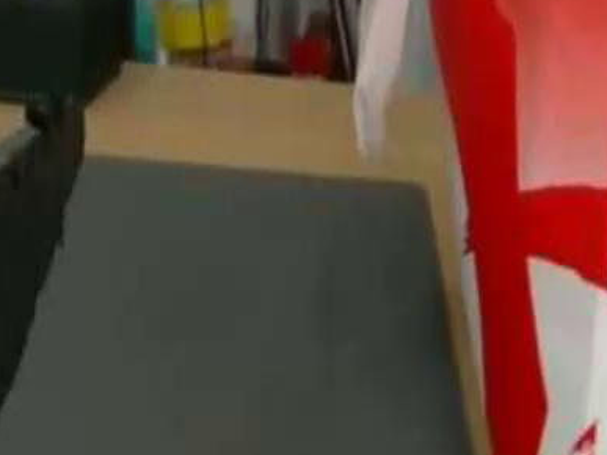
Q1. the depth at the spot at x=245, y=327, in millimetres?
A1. about 519 millimetres

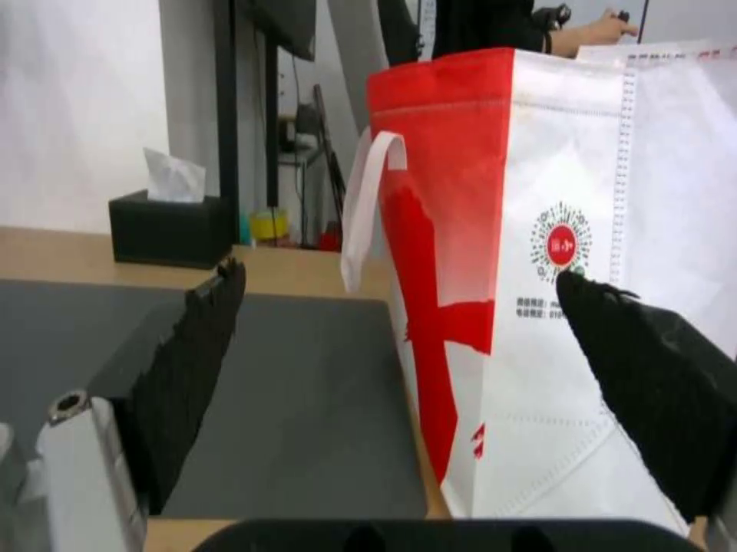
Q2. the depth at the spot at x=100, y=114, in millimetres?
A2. about 832 millimetres

